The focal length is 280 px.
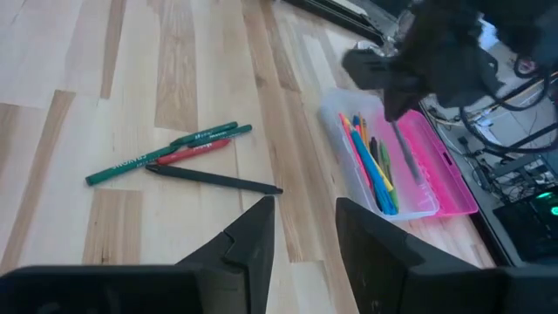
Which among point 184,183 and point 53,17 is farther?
point 53,17

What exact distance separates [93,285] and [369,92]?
58.7cm

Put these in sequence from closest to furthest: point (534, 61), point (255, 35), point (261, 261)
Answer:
point (261, 261), point (534, 61), point (255, 35)

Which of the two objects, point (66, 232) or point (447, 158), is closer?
point (66, 232)

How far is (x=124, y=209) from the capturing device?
0.779ft

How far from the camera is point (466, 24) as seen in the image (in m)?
0.265

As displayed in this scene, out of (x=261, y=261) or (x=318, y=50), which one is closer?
(x=261, y=261)

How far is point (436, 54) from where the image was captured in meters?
0.281

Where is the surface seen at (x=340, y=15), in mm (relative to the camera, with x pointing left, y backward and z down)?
(-151, -699, -357)

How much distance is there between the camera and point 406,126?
0.568m

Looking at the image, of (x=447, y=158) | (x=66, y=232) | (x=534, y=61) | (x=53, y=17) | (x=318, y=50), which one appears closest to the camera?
(x=66, y=232)

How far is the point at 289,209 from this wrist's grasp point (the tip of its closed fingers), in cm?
21.6

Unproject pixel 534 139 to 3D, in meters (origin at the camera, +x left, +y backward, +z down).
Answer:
(-2.533, -2.780, -0.190)

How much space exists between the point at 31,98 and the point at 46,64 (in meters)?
0.045

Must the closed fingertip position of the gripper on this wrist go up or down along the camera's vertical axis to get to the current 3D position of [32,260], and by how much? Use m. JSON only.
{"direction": "down", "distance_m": 0.051}

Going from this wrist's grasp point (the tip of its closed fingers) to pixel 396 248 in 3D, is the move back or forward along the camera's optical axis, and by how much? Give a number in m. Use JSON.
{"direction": "back", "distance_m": 0.043}

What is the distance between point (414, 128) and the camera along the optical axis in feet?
1.882

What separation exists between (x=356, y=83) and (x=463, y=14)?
0.111 metres

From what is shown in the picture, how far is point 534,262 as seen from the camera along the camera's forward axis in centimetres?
219.5

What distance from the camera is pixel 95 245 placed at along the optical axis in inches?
8.42

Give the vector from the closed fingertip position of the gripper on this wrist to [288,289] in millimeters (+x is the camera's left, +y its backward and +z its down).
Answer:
(2, -161, 106)

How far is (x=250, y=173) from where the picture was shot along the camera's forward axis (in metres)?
0.324

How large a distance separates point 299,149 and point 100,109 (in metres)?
0.233

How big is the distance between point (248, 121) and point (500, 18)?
0.267 metres

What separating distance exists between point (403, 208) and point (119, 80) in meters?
0.397

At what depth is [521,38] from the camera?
221mm

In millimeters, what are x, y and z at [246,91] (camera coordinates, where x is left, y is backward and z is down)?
(46, -397, -95)
